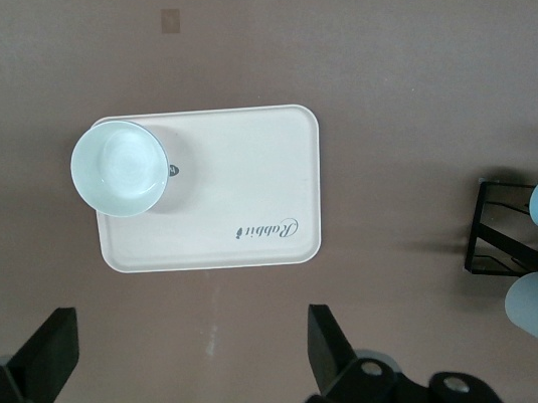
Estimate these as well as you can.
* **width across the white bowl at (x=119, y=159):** 11.9 centimeters.
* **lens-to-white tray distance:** 54.1 centimeters.
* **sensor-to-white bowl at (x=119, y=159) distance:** 52.0 centimeters.
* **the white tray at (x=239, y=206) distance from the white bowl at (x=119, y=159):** 17.6 centimeters.
